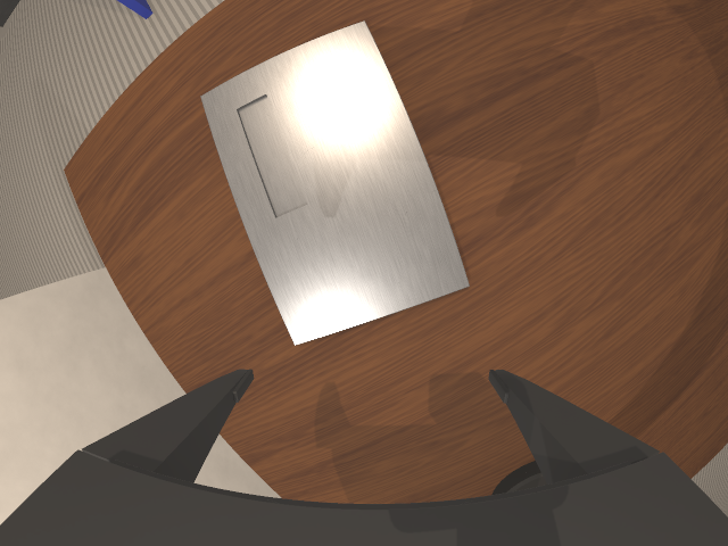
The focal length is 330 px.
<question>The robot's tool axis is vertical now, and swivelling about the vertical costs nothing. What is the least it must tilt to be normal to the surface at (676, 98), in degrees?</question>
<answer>0°</answer>
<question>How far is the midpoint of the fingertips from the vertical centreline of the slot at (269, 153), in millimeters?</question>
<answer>122 mm</answer>
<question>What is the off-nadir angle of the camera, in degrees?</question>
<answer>12°</answer>
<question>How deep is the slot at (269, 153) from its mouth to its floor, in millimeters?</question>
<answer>4 mm</answer>
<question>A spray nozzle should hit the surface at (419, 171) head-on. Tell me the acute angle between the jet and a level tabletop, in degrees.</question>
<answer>90°</answer>
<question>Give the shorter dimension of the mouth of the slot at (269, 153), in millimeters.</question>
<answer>24 mm</answer>
